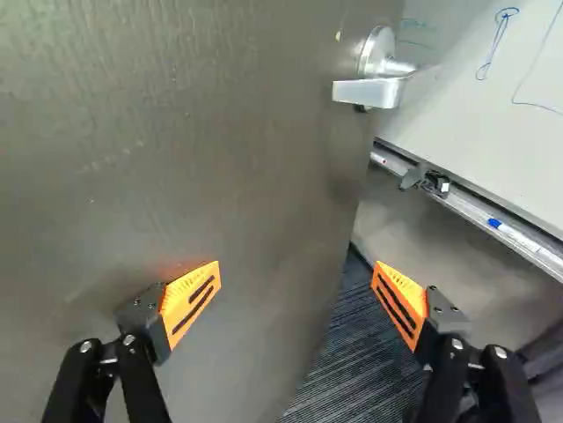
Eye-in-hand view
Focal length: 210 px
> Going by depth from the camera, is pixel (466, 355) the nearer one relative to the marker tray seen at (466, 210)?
yes
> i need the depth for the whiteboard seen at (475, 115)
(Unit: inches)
21.5 inches
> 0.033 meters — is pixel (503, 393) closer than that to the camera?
no
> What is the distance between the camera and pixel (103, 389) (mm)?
100 millimeters
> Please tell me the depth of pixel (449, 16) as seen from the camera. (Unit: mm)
536 millimeters
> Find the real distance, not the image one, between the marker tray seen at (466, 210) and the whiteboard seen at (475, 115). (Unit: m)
0.255 meters
